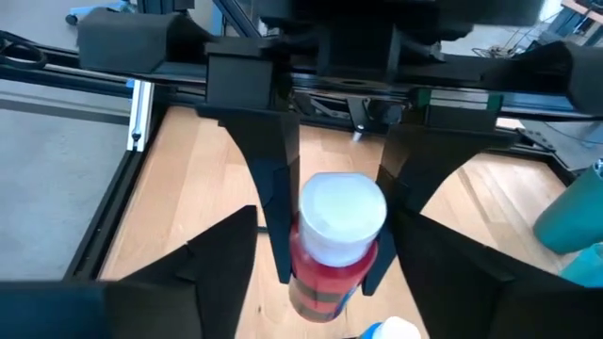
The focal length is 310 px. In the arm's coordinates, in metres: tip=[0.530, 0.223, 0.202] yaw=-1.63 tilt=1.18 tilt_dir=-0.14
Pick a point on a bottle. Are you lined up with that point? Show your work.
Bottle: pixel (342, 216)
Where the gripper would land if lowered vertically: (329, 219)
Offset right in the image: about -0.002 m
Offset up in the image: about -0.013 m
Image right, in the arm's axes = (cos(yaw), sin(yaw)) = (cos(-1.63), sin(-1.63)) = (-0.059, -0.998)
Image up, in the arm's axes = (-sin(yaw), cos(yaw)) = (0.998, -0.059)
Move = offset right * image right + offset up * image up = -0.002 * (-0.059, -0.998) + (-0.013) * (0.998, -0.059) = (-0.013, 0.003) m
Target = tip + move = (0.530, 0.223) + (-0.013, 0.003) = (0.517, 0.226) m
Length of the move = sqrt((-0.013)^2 + 0.003^2) = 0.013 m
Lined up (within 0.02 m)? 0.013 < 0.02, so yes
